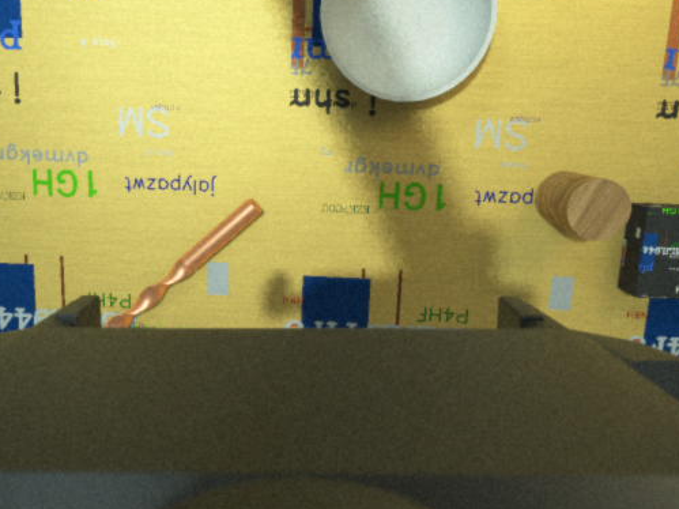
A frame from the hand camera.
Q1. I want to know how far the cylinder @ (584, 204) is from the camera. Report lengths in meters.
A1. About 0.336 m from the camera.

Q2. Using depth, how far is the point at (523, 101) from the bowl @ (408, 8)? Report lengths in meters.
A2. roughly 0.090 m

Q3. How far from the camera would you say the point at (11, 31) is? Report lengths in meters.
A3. Roughly 0.349 m from the viewpoint.

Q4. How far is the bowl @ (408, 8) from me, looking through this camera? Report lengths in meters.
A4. Somewhere near 0.352 m.

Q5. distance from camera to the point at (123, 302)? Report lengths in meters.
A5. Close to 0.391 m.

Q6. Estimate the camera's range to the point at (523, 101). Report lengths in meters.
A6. 0.371 m or so.

